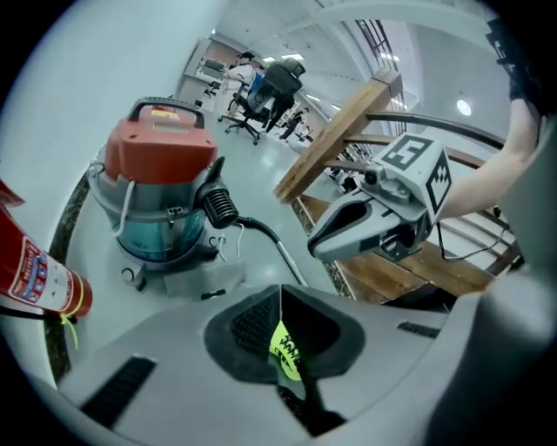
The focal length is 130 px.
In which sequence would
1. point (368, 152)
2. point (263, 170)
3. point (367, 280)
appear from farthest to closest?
1. point (368, 152)
2. point (263, 170)
3. point (367, 280)

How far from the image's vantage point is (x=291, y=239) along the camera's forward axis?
880 mm

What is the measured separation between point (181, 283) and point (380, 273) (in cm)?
97.1

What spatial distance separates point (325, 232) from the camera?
163 mm

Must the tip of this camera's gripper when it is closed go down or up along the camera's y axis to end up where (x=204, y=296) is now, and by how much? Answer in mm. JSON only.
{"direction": "down", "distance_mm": 190}

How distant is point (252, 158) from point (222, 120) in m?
0.985

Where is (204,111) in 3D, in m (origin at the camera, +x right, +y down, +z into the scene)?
(-1.125, -1.732, 1.525)

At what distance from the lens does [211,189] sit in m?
0.199

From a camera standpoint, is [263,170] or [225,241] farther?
[263,170]

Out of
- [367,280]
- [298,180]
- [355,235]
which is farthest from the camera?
[298,180]

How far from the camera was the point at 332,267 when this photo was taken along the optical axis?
0.863 m

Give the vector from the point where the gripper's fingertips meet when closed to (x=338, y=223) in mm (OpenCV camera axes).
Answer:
(76, -52, 62)

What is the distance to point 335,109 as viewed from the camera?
12.690ft

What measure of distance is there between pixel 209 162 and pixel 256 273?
508 millimetres

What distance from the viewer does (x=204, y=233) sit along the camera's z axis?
445 mm

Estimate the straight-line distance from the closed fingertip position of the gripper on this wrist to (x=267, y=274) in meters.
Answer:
0.543

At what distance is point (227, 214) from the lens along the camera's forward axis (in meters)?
0.197

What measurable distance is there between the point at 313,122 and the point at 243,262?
6037 mm

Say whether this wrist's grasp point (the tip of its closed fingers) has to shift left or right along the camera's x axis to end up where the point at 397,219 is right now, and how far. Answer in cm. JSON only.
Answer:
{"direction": "right", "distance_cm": 11.1}

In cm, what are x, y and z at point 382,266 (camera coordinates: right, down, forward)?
(61.9, 26.4, 63.3)

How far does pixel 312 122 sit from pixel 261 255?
19.477 feet

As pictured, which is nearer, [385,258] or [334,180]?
[385,258]

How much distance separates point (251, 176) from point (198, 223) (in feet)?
2.696

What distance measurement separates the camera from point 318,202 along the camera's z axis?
3.196ft

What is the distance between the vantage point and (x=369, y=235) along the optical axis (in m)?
0.115

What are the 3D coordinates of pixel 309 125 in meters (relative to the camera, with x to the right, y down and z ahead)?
(1.314, -4.011, 4.619)

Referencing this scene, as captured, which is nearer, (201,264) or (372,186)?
(372,186)
